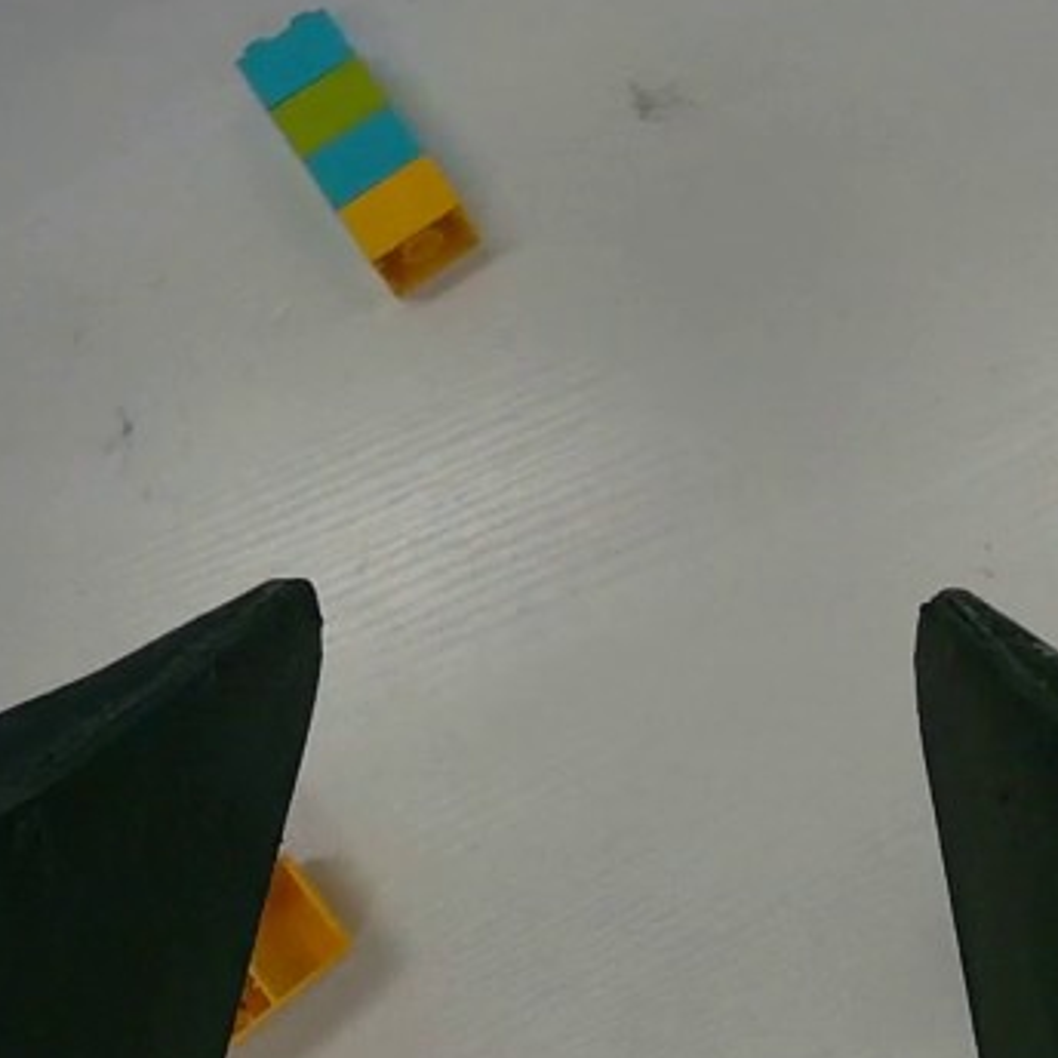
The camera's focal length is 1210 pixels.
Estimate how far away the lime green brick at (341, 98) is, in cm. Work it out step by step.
Physical span ≈ 3.1 cm
Endpoints: (283, 135), (374, 78)
Apparent span = √((374 − 283)² + (135 − 78)²) = 107 px
Distance from the camera = focal length × physical span ÷ apparent span = 1210 × 3.1 ÷ 107 = 35.1 cm
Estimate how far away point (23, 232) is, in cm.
37.9
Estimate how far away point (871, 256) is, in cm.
36.5
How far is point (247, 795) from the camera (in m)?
0.124
